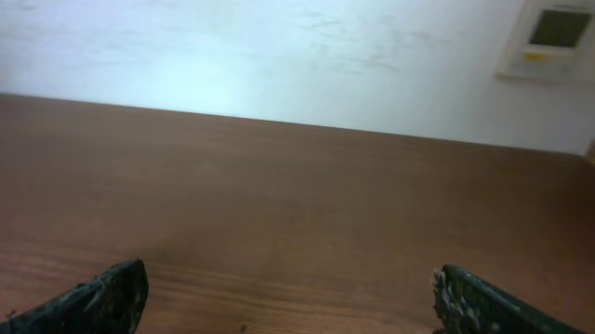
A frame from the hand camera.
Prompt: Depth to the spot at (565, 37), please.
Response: 50.6 centimeters

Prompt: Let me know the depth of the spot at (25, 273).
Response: 27.9 centimeters

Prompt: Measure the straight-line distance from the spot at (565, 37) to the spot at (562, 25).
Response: 2.3 centimeters

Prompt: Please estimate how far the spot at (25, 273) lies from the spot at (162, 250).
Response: 11.8 centimeters

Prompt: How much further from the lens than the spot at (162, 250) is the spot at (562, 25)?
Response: 18.1 centimeters

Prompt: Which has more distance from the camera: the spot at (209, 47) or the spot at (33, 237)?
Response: The spot at (209, 47)

